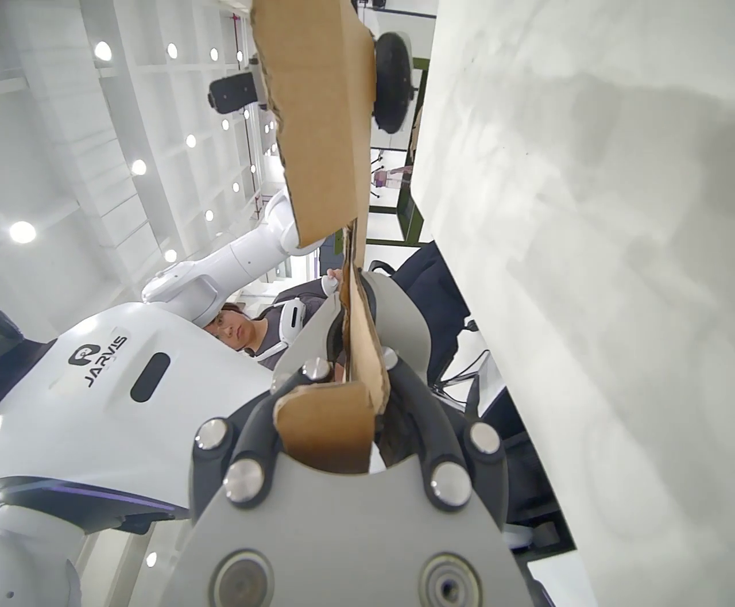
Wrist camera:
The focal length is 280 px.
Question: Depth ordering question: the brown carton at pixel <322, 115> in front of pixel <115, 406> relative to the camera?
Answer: Yes

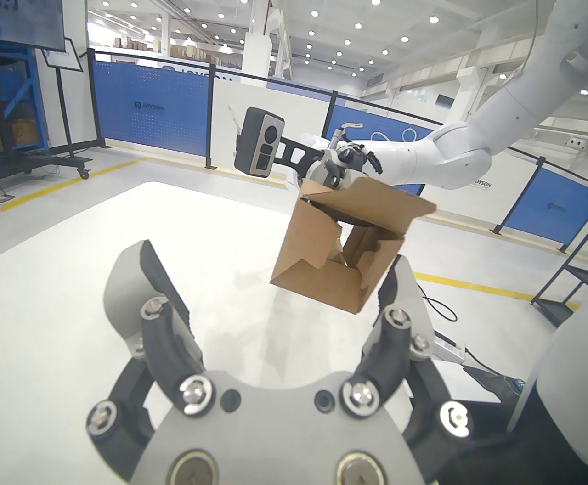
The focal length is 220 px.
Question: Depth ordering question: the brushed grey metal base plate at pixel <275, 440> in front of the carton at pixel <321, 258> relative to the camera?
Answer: Yes

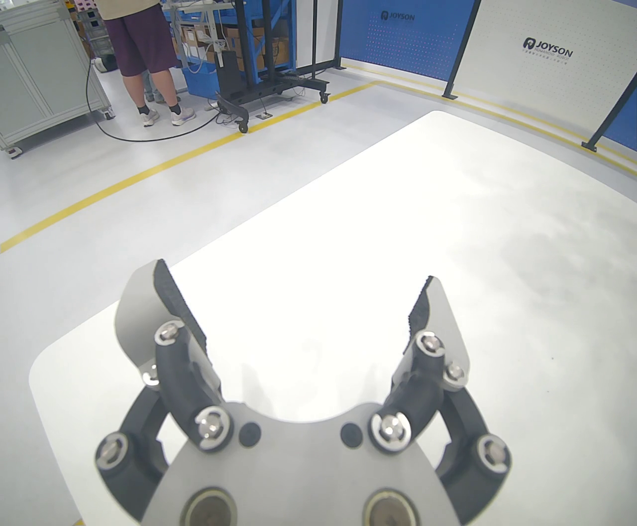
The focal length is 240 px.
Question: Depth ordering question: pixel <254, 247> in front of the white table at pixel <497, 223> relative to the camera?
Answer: Yes

